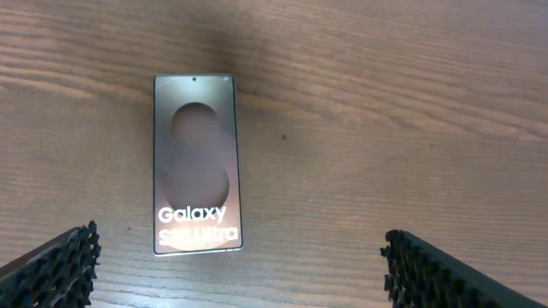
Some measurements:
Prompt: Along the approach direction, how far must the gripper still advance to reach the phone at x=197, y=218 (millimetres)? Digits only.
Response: 137

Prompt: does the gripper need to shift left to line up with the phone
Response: Yes

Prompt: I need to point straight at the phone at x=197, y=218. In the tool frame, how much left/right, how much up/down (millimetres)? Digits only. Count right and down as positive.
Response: [-44, 107]

